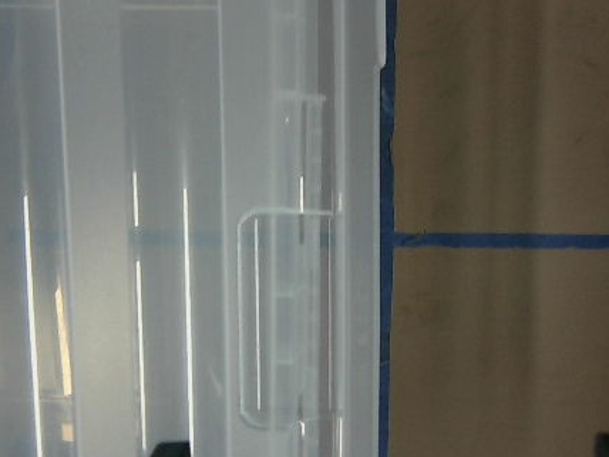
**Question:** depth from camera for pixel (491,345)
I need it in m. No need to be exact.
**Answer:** 0.44

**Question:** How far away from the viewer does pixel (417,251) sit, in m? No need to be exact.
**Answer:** 0.43

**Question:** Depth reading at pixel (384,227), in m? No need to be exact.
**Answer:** 0.43

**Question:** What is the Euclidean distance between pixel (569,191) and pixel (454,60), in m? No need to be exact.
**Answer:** 0.11

